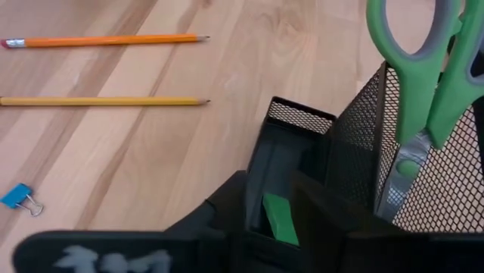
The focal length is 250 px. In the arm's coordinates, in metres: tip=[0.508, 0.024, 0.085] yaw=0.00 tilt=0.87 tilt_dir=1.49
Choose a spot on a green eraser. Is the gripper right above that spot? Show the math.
Green eraser: at (276, 204)
Going straight down, the gripper lands at: (245, 217)
Offset right in the image ≈ 0.022 m
Offset up in the image ≈ 0.008 m
Image right, in the arm's axes = (cos(yaw), sin(yaw)) = (cos(0.00), sin(0.00)) = (1.000, 0.000)
Image up, in the arm's axes = (-sin(yaw), cos(yaw)) = (0.000, 1.000)
Move = offset right × image right + offset up × image up = 0.022 × (1.000, 0.000) + 0.008 × (0.000, 1.000) = (0.022, 0.008) m
New position = tip + move = (0.508, 0.024) + (0.022, 0.008) = (0.530, 0.032) m
Distance to move = √(0.022² + 0.008²) = 0.023 m
Lined up (within 0.02 m)? 0.023 ≥ 0.02, so no
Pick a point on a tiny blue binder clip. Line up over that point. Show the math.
Tiny blue binder clip: at (20, 192)
Going straight down, the gripper lands at: (245, 217)
Offset right in the image ≈ -0.160 m
Offset up in the image ≈ 0.013 m
Image right, in the arm's axes = (cos(yaw), sin(yaw)) = (cos(0.00), sin(0.00)) = (1.000, 0.000)
Image up, in the arm's axes = (-sin(yaw), cos(yaw)) = (0.000, 1.000)
Move = offset right × image right + offset up × image up = -0.160 × (1.000, 0.000) + 0.013 × (0.000, 1.000) = (-0.160, 0.013) m
New position = tip + move = (0.508, 0.024) + (-0.160, 0.013) = (0.348, 0.037) m
Distance to move = √((-0.160)² + 0.013²) = 0.161 m
Lined up to begin with (within 0.02 m)? 0.161 ≥ 0.02, so no
